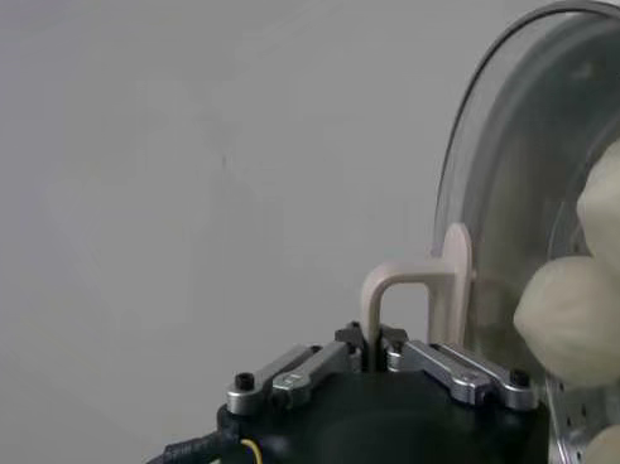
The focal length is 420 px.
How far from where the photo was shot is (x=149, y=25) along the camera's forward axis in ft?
1.637

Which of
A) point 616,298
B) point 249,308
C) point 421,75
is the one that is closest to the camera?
point 616,298

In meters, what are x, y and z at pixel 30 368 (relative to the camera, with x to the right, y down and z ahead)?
(-0.344, 0.170, 0.541)

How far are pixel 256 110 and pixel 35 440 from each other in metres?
0.493

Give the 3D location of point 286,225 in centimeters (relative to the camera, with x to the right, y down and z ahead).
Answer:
(-2.7, -0.8, 49.6)

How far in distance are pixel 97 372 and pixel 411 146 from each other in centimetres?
47.1

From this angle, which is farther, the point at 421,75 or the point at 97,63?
the point at 97,63

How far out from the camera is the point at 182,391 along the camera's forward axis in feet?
1.710

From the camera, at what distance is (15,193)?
1.742 ft

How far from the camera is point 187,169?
0.506 metres

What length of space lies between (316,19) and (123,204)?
12.40 inches

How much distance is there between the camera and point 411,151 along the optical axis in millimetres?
475

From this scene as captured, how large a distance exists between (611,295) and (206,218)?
415 millimetres

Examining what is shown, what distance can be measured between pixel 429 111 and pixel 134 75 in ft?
1.142

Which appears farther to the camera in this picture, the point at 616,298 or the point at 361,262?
the point at 361,262

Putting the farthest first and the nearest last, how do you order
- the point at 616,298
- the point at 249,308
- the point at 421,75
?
the point at 249,308, the point at 421,75, the point at 616,298

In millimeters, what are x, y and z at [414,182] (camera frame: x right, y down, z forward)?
(123, -58, 477)

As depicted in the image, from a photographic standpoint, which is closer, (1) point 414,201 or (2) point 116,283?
(1) point 414,201

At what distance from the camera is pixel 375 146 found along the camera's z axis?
479mm

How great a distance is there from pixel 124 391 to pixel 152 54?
16.06 inches

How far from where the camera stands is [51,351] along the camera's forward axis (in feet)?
1.764

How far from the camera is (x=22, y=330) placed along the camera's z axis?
21.24 inches

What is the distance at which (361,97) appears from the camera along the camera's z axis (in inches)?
18.75
